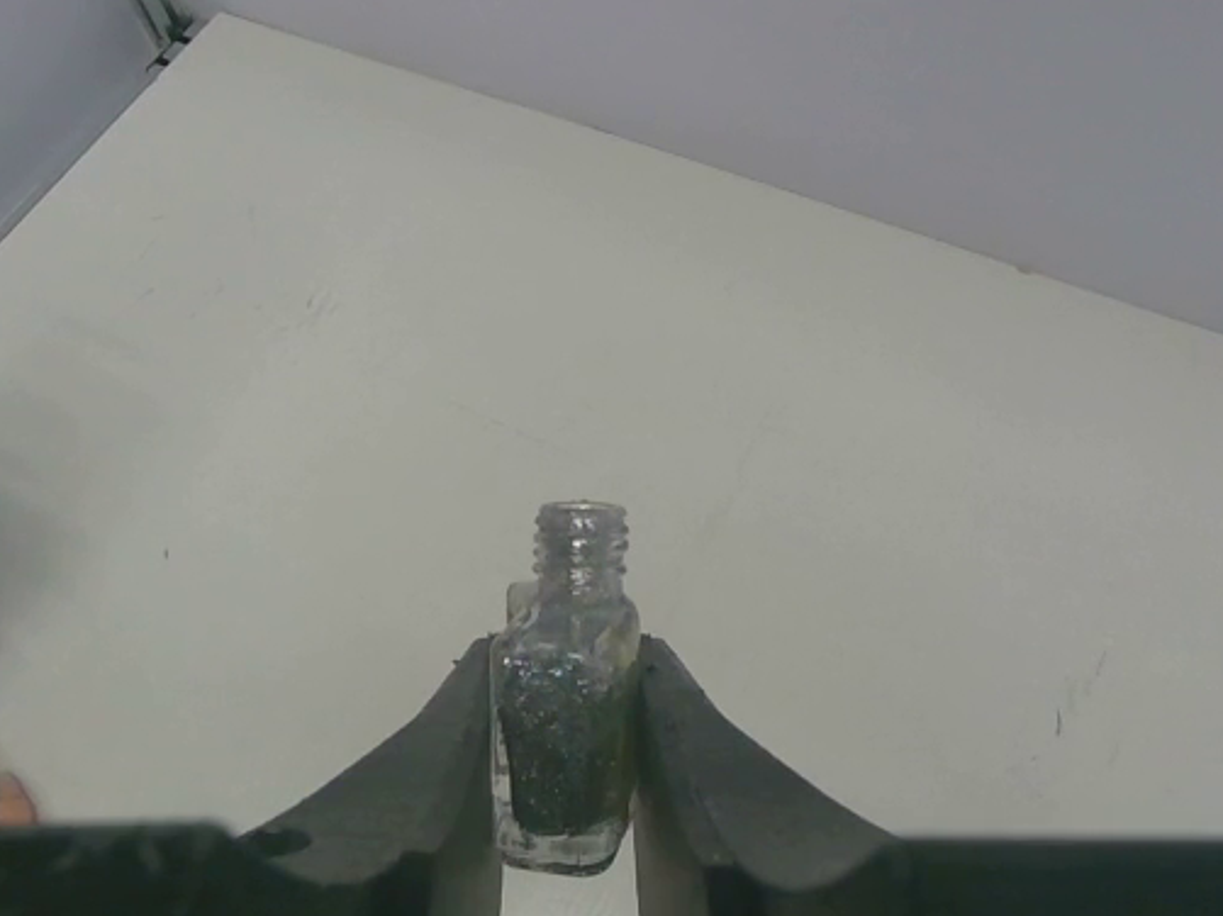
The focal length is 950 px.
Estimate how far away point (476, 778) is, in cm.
9.0
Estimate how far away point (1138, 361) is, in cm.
60.0
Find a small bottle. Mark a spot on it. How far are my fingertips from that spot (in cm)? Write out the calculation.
Where the fingertips would meet: at (571, 657), depth ≈ 14.9 cm
Small bottle: at (563, 656), depth ≈ 11.5 cm
Ahead = object depth − fingertip depth = 11.5 − 14.9 = -3.4 cm
Right of the fingertips ≈ -0.1 cm
Down from the fingertips ≈ -0.4 cm
Distance = √(ahead² + right² + down²) = √((-3.4)² + (-0.1)² + (-0.4)²) = 3.4 cm
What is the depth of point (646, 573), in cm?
56.0
